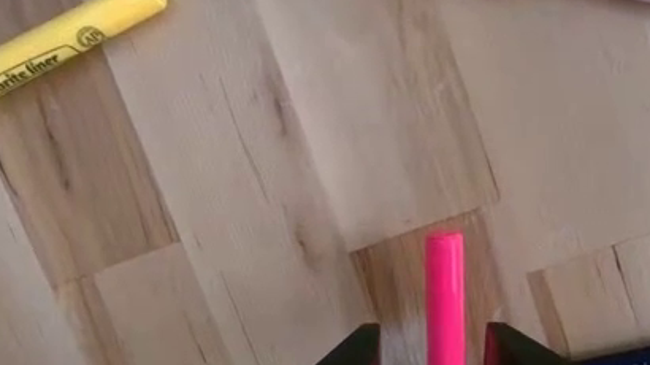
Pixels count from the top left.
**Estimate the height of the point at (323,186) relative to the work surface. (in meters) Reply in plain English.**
Measured up from the work surface, the point at (323,186) is at 0.000 m.

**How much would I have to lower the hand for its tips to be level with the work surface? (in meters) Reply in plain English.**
The fingertips are 0.035 m off the work surface.

